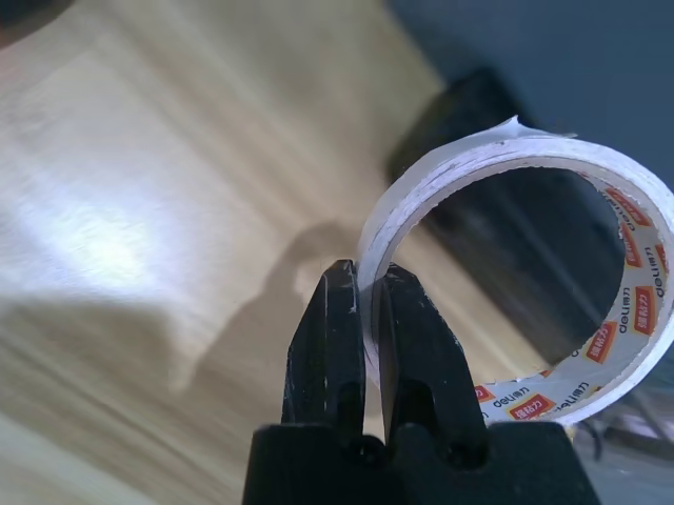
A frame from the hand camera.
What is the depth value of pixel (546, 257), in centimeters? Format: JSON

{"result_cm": 20.3}

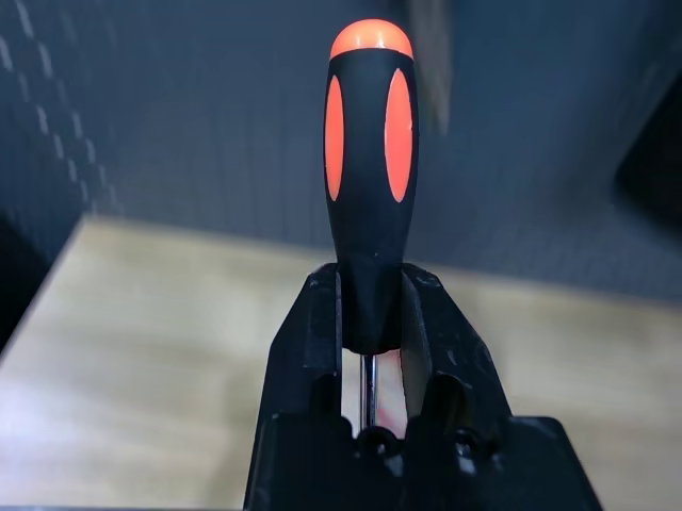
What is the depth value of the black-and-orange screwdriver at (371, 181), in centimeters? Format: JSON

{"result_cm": 10.8}

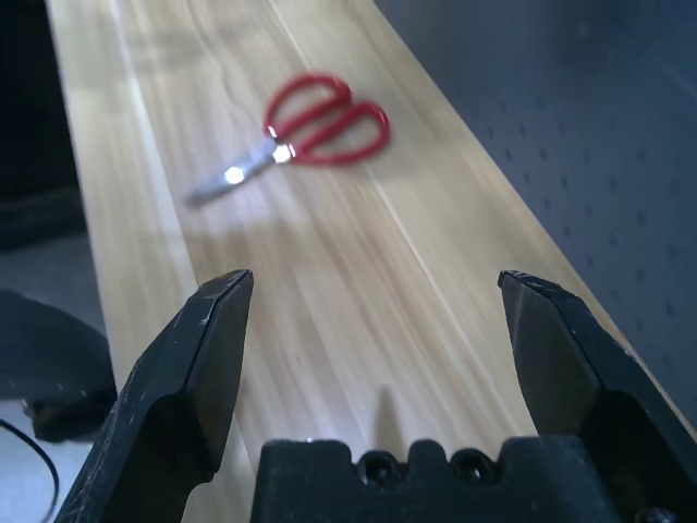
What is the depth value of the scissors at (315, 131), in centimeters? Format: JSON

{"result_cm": 33.8}

